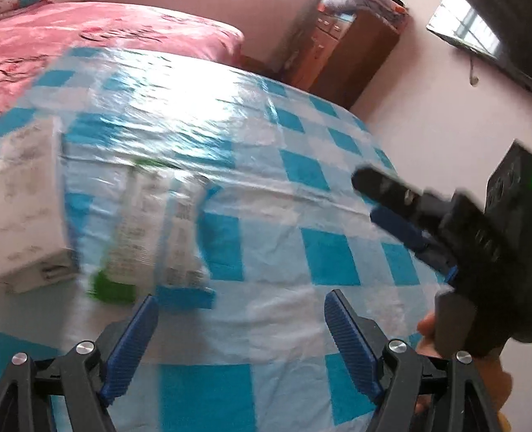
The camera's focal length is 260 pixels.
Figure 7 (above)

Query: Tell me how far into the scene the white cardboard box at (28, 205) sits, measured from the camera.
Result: ~94 mm.
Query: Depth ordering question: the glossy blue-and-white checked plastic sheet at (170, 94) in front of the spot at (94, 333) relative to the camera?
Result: No.
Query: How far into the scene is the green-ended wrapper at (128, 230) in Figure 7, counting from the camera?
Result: ~117 mm.
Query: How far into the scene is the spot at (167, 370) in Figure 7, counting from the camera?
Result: ~112 mm.
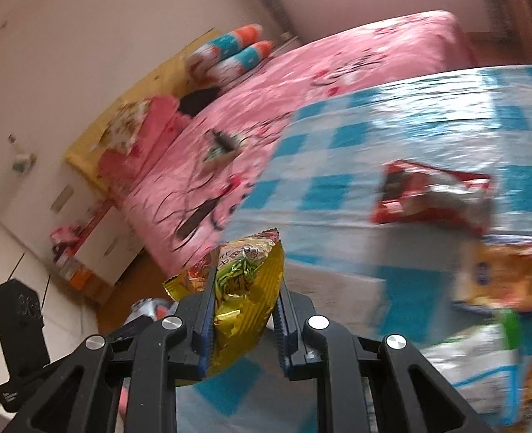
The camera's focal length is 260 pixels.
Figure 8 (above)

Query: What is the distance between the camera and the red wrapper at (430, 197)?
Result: ~166 mm.
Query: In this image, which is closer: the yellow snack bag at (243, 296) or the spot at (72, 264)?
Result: The yellow snack bag at (243, 296).
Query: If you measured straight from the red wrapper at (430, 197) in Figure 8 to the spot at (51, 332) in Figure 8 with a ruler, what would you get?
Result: ~1740 mm.
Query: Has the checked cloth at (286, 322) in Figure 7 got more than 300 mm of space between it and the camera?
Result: No.
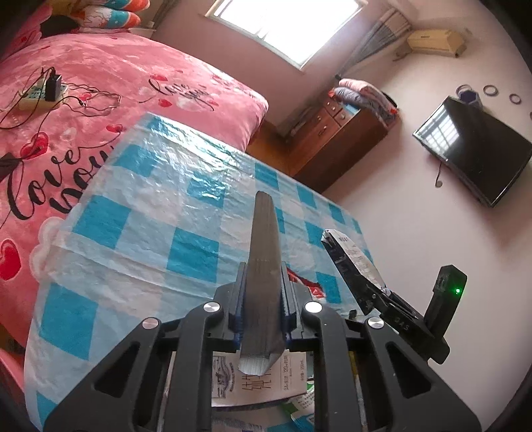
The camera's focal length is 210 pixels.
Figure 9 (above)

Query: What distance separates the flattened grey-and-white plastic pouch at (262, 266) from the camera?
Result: ~110 mm.
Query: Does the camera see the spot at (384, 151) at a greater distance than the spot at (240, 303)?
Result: Yes.
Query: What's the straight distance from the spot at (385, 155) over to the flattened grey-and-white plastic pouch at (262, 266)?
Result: ~1480 mm.
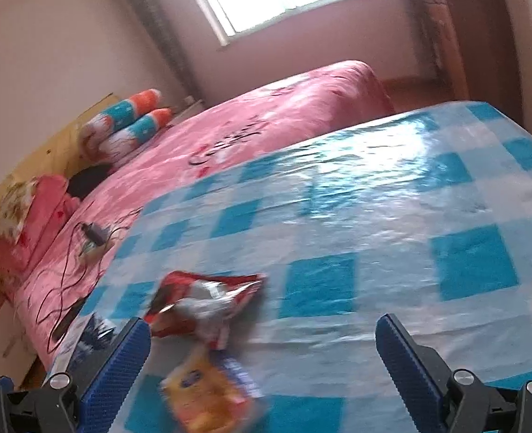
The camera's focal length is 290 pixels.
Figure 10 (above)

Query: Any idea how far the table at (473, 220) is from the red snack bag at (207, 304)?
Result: ~208 mm.
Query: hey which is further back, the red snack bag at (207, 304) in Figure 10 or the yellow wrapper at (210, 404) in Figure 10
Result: The red snack bag.
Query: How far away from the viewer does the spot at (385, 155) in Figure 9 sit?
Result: ~1215 mm.
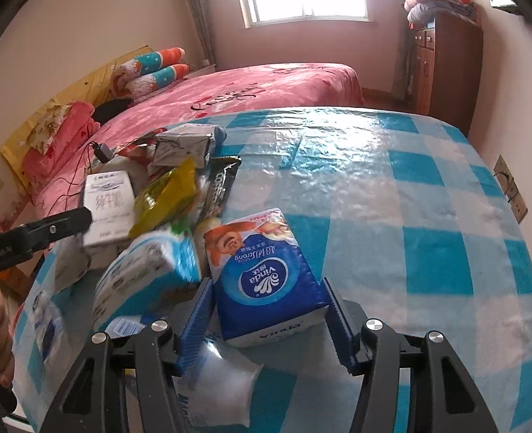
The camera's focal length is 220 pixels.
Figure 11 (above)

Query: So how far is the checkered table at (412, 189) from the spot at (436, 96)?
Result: ~1257 mm.
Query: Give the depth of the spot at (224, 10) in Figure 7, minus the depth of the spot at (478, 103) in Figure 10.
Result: 1503 mm.
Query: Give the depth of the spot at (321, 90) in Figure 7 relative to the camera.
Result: ~1419 mm.
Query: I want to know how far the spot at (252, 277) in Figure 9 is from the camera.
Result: ~104 mm.
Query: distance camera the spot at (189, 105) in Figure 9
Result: ~588 mm.
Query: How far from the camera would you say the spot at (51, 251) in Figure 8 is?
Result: ~1592 mm.
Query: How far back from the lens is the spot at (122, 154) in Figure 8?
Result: ~1421 mm.
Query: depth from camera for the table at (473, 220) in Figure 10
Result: ~175 mm.
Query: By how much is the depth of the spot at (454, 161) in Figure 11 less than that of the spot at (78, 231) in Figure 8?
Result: 1529 mm.
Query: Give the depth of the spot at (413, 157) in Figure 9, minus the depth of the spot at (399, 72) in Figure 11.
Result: -557 mm.
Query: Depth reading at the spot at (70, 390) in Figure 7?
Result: ~41 mm.
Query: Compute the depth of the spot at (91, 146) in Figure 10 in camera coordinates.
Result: ~1863 mm.
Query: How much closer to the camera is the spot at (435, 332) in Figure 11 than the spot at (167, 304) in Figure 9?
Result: 106 mm.
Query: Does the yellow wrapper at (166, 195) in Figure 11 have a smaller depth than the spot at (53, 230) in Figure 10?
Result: Yes.
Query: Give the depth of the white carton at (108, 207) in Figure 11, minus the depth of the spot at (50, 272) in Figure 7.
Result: 62 mm.
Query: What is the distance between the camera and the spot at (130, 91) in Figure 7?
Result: ~248 mm.
